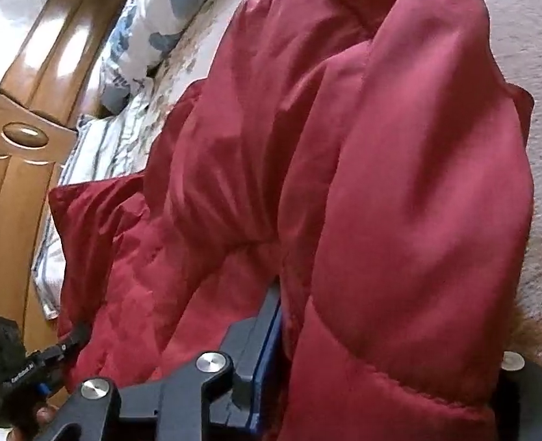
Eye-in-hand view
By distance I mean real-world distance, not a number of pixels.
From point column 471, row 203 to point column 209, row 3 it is 39.3 inches.
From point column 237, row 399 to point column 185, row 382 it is 0.4 inches.
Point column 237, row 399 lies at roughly 3.1 inches from the camera.
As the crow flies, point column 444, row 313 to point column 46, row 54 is 70.8 inches.
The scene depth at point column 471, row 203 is 2.7 inches.
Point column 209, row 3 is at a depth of 35.0 inches.
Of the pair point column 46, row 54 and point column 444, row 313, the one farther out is point column 46, row 54.
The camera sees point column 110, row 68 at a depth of 48.7 inches.
